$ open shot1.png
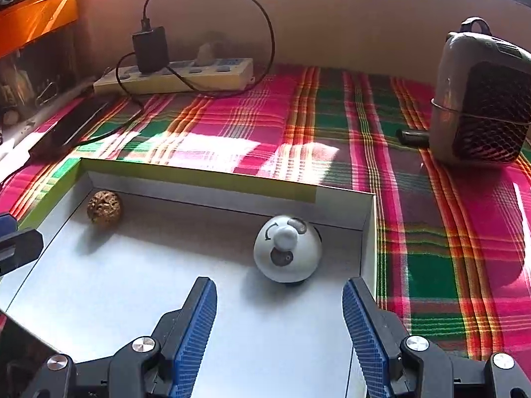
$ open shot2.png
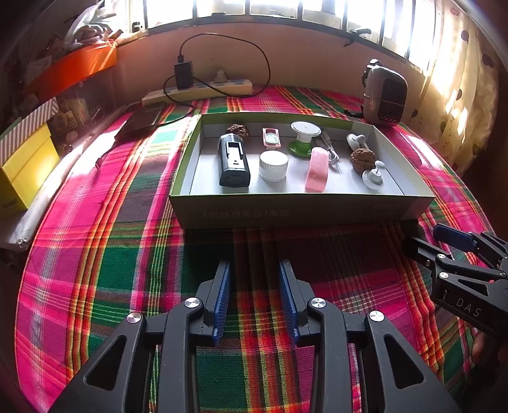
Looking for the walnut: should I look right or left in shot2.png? Right
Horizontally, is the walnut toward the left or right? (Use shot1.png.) Left
